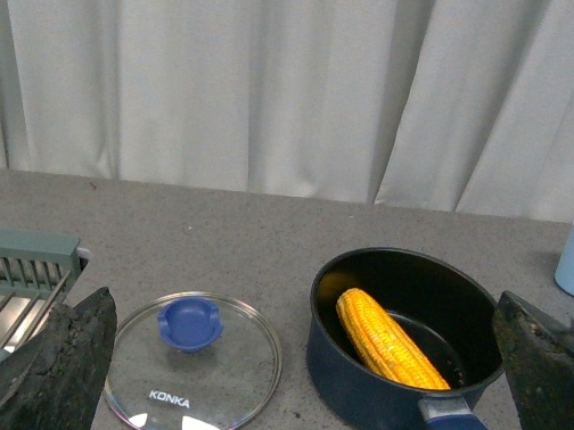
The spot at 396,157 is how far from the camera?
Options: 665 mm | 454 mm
665 mm
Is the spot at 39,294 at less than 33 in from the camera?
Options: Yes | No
Yes
